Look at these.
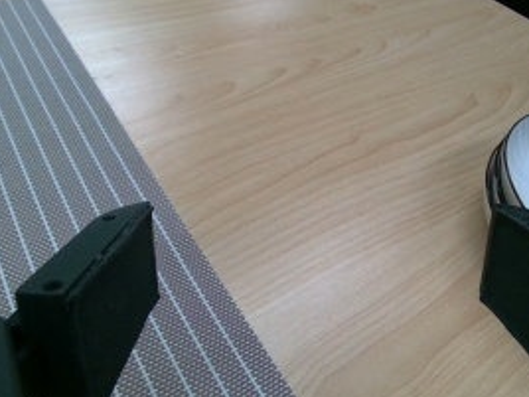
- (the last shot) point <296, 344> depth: 20 centimetres.
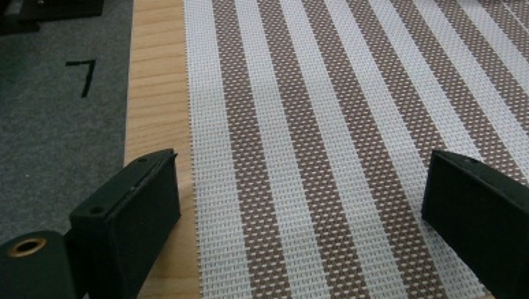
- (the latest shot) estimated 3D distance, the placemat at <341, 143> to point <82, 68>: 112 centimetres.
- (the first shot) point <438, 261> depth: 24 centimetres.
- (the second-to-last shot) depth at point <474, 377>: 20 centimetres.
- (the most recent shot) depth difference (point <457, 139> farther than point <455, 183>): 4 centimetres.
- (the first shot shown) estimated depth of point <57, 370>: 7 centimetres.
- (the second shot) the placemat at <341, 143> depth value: 11 centimetres.
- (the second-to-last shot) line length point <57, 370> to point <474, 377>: 19 centimetres.
